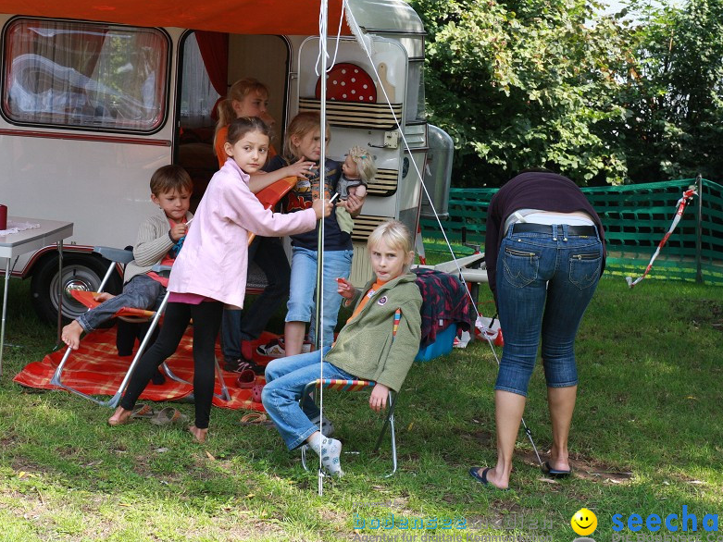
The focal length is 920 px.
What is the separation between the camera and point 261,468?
13.5ft

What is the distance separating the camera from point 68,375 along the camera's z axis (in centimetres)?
528

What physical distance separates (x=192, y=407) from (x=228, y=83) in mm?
4030

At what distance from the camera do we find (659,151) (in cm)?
1328

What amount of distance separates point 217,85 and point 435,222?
16.4 ft

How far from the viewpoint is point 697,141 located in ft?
42.7

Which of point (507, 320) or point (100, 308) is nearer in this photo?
point (507, 320)

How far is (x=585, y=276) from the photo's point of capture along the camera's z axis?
12.6 ft

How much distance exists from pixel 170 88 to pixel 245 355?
1.94 meters

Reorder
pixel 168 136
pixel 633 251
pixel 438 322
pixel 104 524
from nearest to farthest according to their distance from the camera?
pixel 104 524 < pixel 438 322 < pixel 168 136 < pixel 633 251

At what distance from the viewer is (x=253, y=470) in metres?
4.10

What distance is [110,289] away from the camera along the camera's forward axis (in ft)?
20.9

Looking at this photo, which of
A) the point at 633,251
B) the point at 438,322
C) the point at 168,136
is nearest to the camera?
the point at 438,322

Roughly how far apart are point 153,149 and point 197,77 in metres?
1.91

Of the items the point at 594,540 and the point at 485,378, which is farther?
the point at 485,378

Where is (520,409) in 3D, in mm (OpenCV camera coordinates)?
(681, 592, 3927)

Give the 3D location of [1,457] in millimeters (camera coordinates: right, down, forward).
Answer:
(-1593, 825, 4086)

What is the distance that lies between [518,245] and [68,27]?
13.0ft

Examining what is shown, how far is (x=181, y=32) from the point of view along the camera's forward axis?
6265 mm

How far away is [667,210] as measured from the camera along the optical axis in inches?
447

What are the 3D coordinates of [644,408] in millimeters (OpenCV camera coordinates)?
(1655, 803, 5363)

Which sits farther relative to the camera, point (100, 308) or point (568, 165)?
point (568, 165)

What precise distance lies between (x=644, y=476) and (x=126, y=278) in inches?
120
